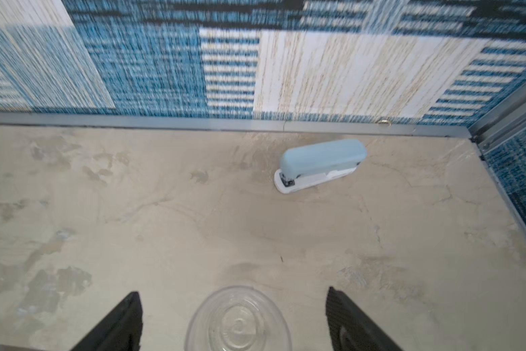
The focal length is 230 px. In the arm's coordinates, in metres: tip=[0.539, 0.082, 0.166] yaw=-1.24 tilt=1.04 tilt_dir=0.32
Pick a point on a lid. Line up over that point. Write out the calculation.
Lid: pixel (238, 339)
Where the gripper would land: (235, 324)
Gap right in the image ≈ 0.003 m
Gap up in the image ≈ -0.010 m
Image right, in the arm's axes = (cos(yaw), sin(yaw)) = (cos(-1.24), sin(-1.24)) = (0.325, -0.946)
Image up, in the arm's axes = (-sin(yaw), cos(yaw)) = (0.946, 0.325)
Move = gap right × image right + gap up × image up = 0.003 × (0.325, -0.946) + (-0.010) × (0.946, 0.325) = (-0.008, -0.006) m
New position = tip + move = (0.539, 0.082) + (-0.008, -0.006) = (0.531, 0.076) m
Distance to move = √((-0.008)² + (-0.006)²) = 0.010 m
Already lined up (within 0.02 m)? 0.010 < 0.02, so yes
